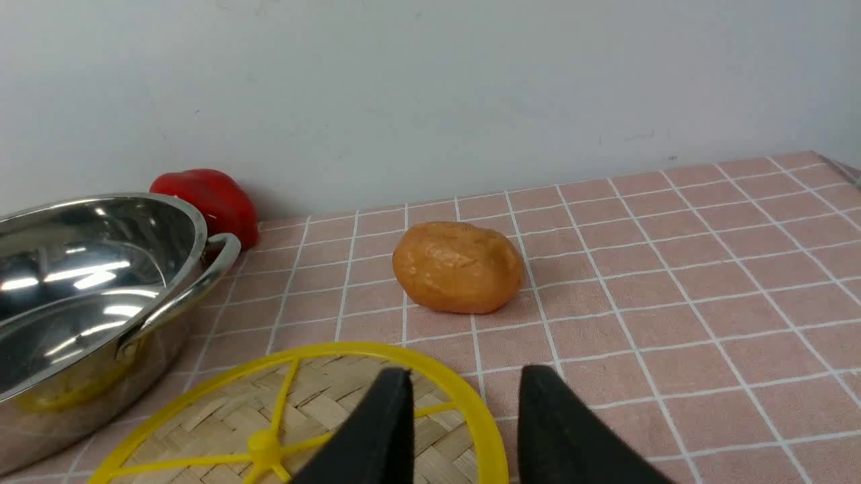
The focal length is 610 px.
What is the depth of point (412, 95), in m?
0.550
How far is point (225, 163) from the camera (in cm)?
58.8
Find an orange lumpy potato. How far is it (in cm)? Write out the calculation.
Position in the image: (457, 267)
Endpoints: (392, 261), (525, 274)
Span in the image = sqrt((525 - 392)**2 + (274 - 261)**2) = 134 px
True span ~ 9.4 cm
Distance from the camera = focal length * true span / span in the image = 610 * 9.4 / 134 = 42.8 cm
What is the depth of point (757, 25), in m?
0.515
